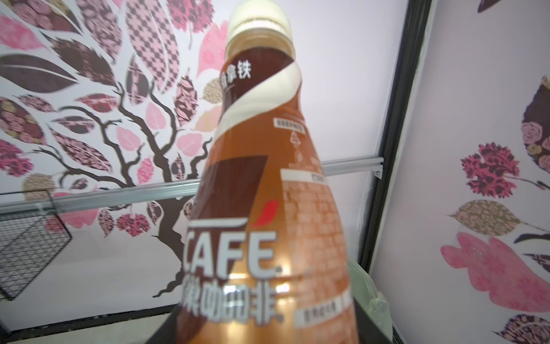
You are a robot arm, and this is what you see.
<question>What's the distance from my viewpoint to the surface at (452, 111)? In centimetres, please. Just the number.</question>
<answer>37.2</answer>
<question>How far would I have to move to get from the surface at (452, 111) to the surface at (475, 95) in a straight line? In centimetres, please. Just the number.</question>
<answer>4.4</answer>
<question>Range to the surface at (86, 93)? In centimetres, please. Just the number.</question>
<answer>39.8</answer>
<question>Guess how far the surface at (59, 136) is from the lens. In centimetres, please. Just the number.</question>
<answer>42.4</answer>
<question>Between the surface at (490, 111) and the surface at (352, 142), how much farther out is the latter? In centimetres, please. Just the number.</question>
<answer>21.7</answer>
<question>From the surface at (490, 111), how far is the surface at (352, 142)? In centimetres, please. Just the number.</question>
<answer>25.4</answer>
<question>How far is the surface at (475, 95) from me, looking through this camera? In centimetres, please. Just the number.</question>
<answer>33.1</answer>
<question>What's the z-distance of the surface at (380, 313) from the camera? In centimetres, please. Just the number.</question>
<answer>33.0</answer>
